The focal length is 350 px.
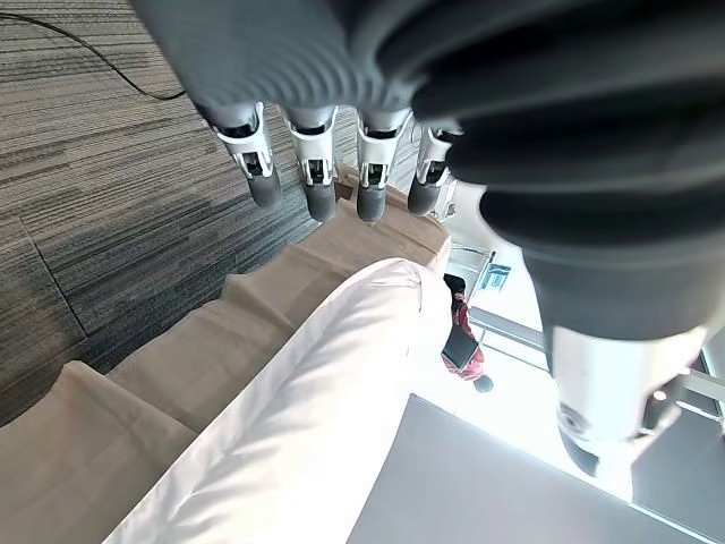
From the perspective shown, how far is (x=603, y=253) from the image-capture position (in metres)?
0.063

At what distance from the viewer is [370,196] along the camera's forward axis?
0.530 ft

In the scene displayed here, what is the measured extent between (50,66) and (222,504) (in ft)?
2.139

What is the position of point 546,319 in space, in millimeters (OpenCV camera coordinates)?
(47, 7, 96)

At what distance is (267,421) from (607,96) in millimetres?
483

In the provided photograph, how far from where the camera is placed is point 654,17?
1.65 inches

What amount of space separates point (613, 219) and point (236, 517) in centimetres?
46.6

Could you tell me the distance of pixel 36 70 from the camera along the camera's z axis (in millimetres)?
498

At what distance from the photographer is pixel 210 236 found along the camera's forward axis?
874 mm

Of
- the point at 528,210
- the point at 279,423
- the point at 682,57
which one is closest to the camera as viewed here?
the point at 682,57

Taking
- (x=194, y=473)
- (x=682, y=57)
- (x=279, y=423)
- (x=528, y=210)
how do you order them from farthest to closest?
(x=279, y=423), (x=194, y=473), (x=528, y=210), (x=682, y=57)

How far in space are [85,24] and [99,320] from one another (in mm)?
510

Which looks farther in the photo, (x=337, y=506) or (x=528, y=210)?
(x=337, y=506)

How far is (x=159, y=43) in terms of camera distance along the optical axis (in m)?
0.064

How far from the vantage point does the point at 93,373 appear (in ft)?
1.481

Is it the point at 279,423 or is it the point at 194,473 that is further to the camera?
the point at 279,423

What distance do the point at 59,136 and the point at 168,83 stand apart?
0.695 feet

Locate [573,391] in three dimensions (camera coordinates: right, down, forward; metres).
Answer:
(0.058, 0.028, 0.101)

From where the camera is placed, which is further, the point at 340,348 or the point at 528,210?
the point at 340,348

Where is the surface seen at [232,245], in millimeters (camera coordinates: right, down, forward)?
(-369, -127, 951)

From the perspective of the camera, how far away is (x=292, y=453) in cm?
45.5

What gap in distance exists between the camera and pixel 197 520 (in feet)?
1.230

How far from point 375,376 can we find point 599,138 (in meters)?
0.572
